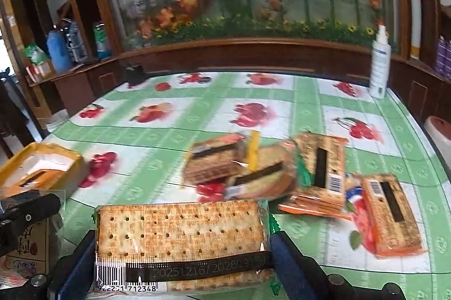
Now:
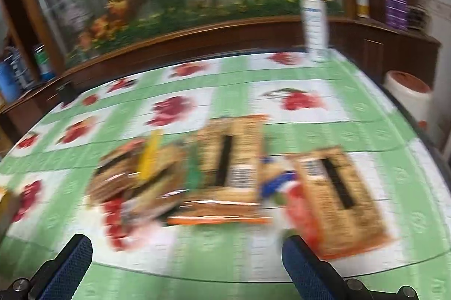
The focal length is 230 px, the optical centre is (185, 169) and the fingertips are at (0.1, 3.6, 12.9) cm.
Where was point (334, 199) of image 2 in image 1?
[390, 213]
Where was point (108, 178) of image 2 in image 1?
[212, 164]
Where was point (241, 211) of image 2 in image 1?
[333, 209]
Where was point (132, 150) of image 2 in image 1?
[237, 144]
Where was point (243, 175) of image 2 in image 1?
[336, 182]
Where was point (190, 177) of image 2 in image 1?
[303, 176]
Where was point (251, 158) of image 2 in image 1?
[339, 170]
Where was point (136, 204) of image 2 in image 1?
[242, 190]
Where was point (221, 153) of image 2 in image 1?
[316, 162]
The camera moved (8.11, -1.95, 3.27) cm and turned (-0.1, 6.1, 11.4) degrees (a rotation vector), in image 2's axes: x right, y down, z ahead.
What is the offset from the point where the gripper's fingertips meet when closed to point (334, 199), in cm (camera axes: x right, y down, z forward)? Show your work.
Same point in image 1: (390, 213)
Lens distortion: too large to triangulate
Estimated depth ~ 15.4 cm
Right of the camera ~ 11.8 cm
Down from the camera ~ 2.4 cm
From the fingertips = (right, down, depth) - fingertips = (11.8, 2.4, 15.4) - (0.1, 3.6, 12.9) = (11.7, -1.2, 2.5) cm
Would the fingertips close on that exact spot? no
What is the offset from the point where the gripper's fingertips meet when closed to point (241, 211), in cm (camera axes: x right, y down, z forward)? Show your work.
Same point in image 1: (333, 209)
Lens distortion: too large to triangulate
Estimated depth ~ 15.4 cm
Right of the camera ~ 3.9 cm
Down from the camera ~ 2.9 cm
From the fingertips = (right, down, depth) - fingertips = (3.9, 2.9, 15.4) - (0.1, 3.6, 12.9) = (3.8, -0.7, 2.5) cm
Would the fingertips close on that exact spot? no
